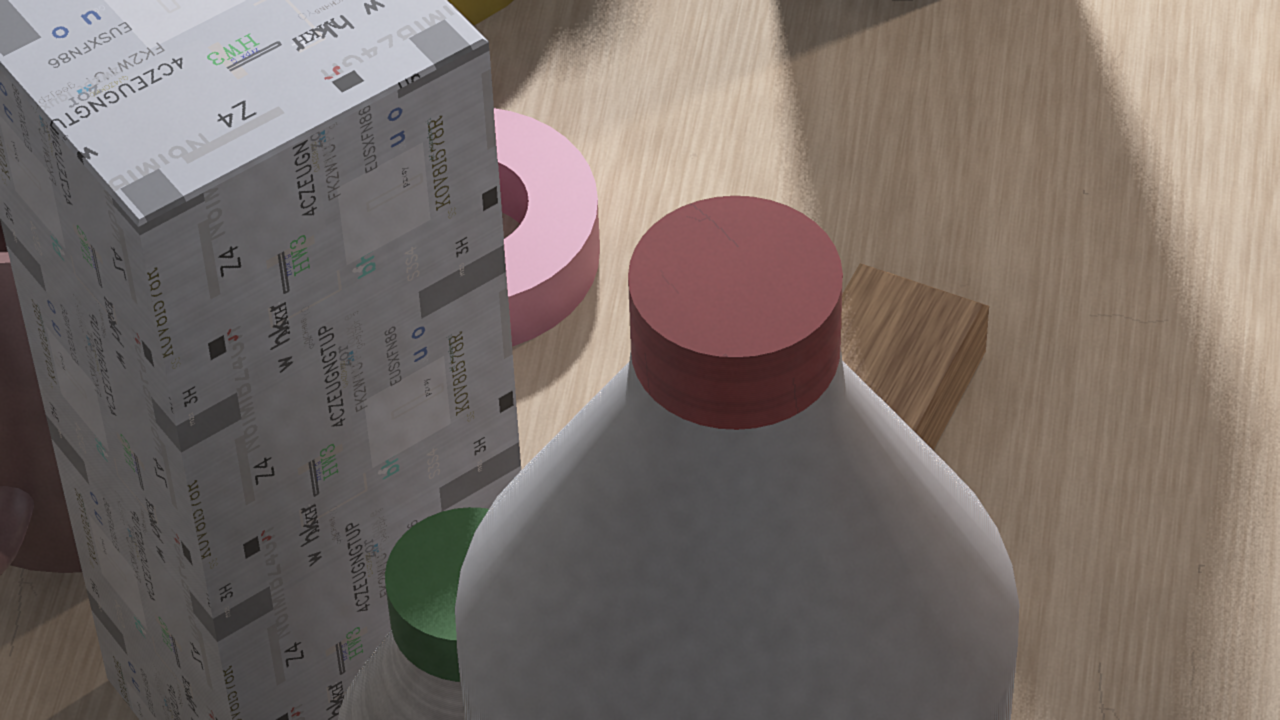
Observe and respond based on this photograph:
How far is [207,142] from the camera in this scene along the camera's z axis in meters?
0.661

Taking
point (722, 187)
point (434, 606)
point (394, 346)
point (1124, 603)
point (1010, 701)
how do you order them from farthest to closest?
1. point (722, 187)
2. point (1124, 603)
3. point (394, 346)
4. point (434, 606)
5. point (1010, 701)

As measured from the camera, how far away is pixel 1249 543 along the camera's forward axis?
0.868m

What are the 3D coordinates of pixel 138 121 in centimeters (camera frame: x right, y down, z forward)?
(-9.1, -4.3, 66.5)

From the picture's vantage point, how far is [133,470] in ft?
2.415

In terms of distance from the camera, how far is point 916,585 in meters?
0.543

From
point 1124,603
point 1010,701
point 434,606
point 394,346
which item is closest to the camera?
point 1010,701

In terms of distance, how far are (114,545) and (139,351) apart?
0.102m

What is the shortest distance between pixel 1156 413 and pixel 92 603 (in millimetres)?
261

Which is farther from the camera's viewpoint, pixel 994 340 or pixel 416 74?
pixel 994 340

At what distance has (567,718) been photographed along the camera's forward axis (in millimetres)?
547

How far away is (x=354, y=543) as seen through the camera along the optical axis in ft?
2.475

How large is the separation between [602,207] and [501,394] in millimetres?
196

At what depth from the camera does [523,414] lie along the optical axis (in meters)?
0.899

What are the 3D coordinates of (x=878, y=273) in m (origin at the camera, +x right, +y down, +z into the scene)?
(0.058, -0.021, 0.899)

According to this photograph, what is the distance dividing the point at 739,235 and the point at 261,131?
16.9cm

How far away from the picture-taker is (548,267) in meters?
0.904

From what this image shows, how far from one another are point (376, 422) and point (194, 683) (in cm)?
8.5

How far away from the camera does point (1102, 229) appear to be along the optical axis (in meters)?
0.933

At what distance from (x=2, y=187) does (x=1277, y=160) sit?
1.215 feet

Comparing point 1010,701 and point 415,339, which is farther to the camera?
point 415,339

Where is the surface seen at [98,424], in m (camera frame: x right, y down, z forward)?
(-0.109, 0.013, 0.742)

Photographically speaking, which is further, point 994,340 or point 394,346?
point 994,340
